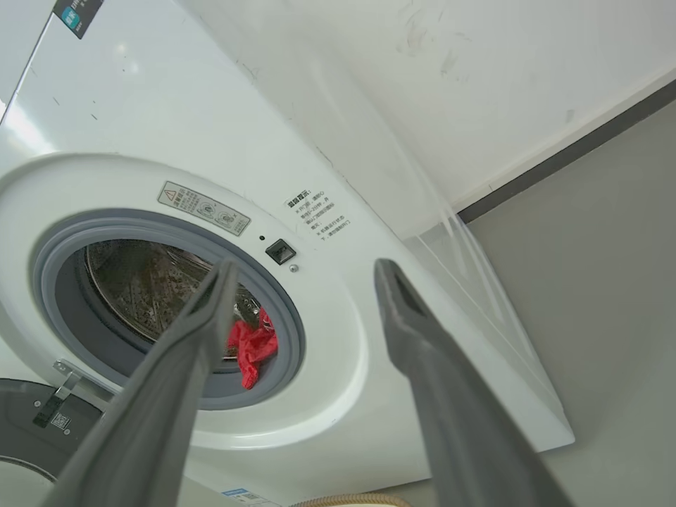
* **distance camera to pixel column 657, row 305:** 55.2 centimetres.
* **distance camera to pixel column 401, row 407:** 44.3 centimetres.
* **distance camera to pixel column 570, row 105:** 79.1 centimetres.
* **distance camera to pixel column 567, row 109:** 79.7 centimetres.
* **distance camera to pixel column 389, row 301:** 9.5 centimetres.
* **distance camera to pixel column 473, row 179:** 91.1 centimetres.
